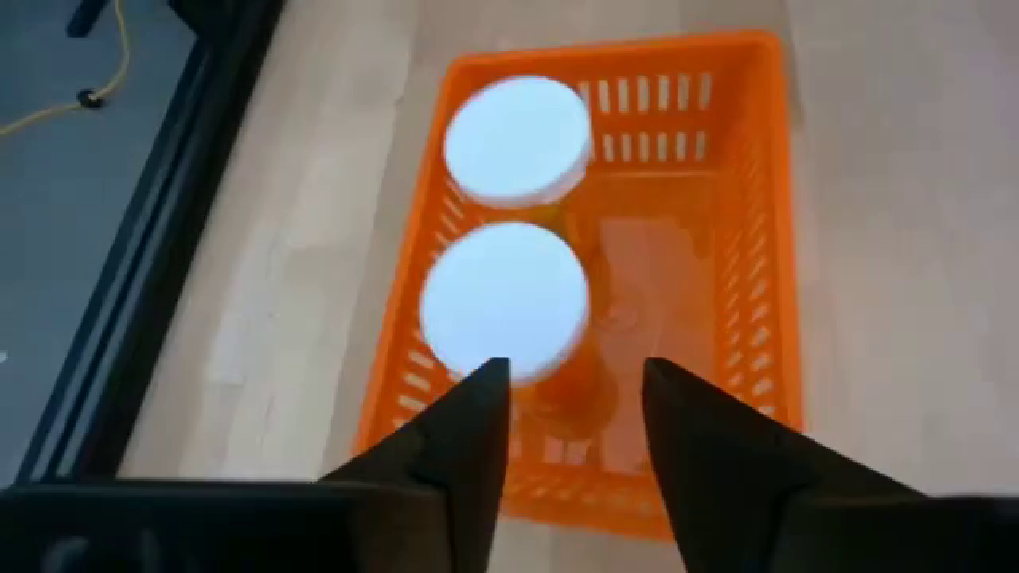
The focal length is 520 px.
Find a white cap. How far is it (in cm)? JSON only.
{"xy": [518, 132], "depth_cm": 16.1}
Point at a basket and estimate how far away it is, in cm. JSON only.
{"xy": [680, 191], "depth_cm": 20.9}
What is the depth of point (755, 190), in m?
0.161
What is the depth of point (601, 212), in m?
0.214
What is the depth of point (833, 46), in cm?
21.9
